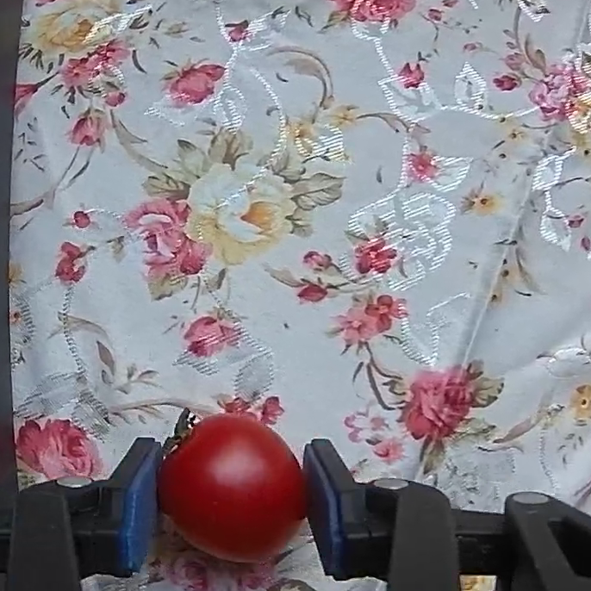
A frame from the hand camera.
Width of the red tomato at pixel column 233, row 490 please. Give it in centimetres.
3.3 centimetres
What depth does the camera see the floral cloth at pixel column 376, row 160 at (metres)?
0.186 metres
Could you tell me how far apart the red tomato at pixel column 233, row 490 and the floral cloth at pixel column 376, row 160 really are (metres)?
0.107 metres
